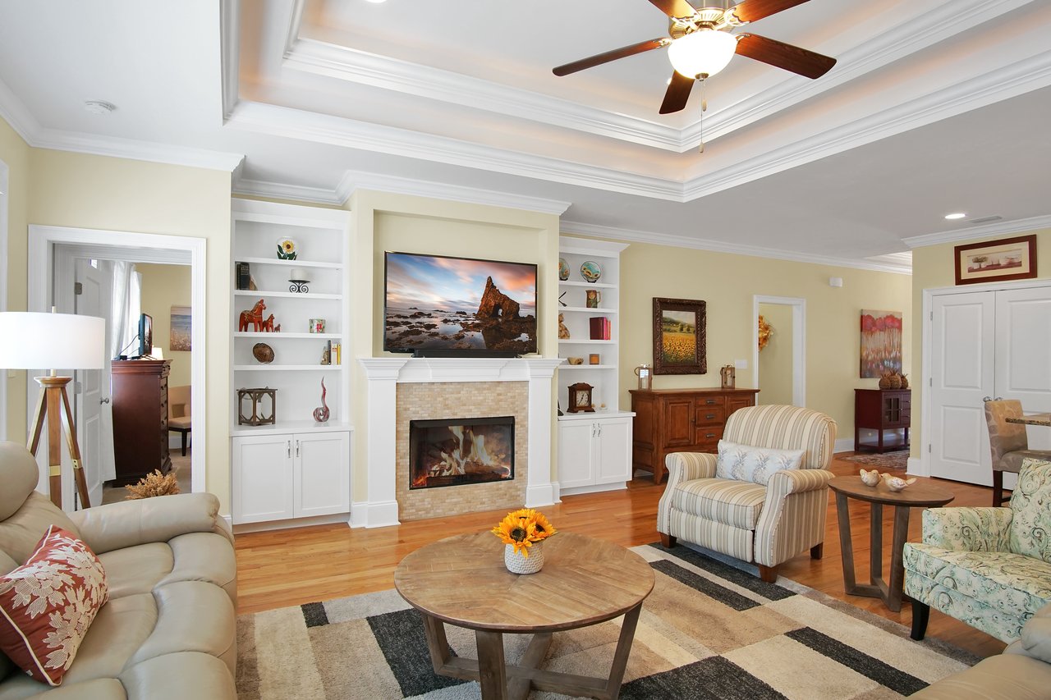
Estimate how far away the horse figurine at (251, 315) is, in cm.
450.8
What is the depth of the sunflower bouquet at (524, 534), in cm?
231.4
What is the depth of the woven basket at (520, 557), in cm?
232.2
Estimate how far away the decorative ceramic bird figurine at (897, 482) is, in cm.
309.2
